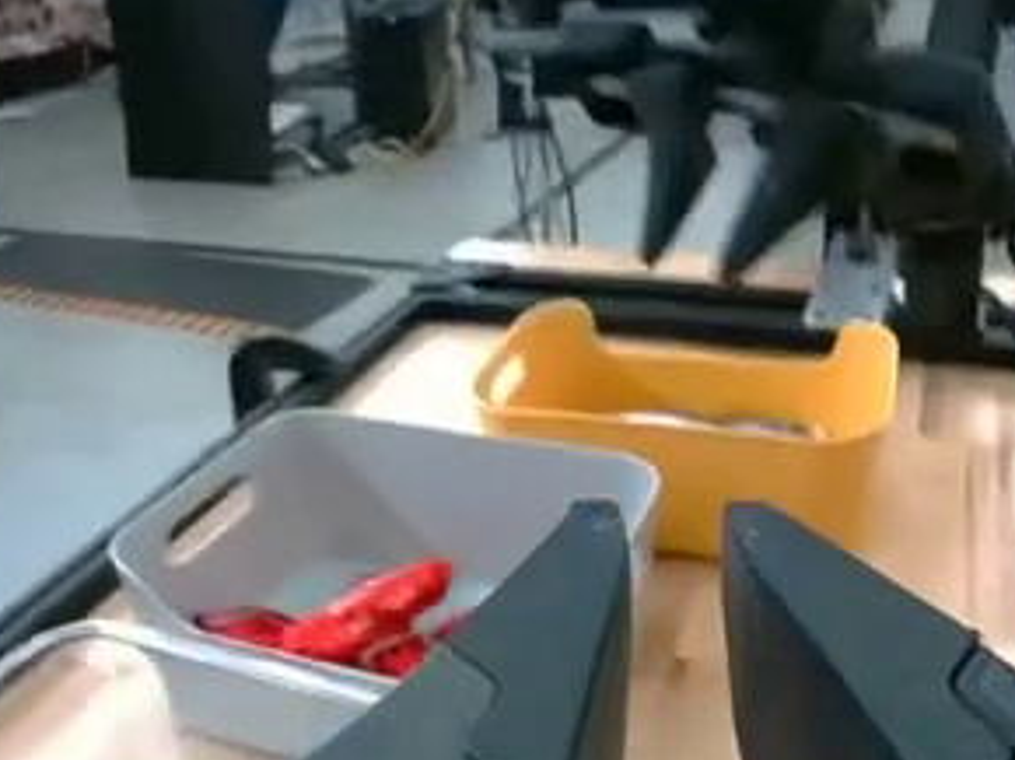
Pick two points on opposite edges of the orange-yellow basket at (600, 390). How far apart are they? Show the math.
Actual size ≈ 18.1 cm
Edge pixels: (486, 418), (880, 446)
Apparent size = √((880 - 486)² + (446 - 418)²) = 395 px
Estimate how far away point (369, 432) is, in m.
0.533
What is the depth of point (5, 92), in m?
5.483
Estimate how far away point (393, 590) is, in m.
0.461
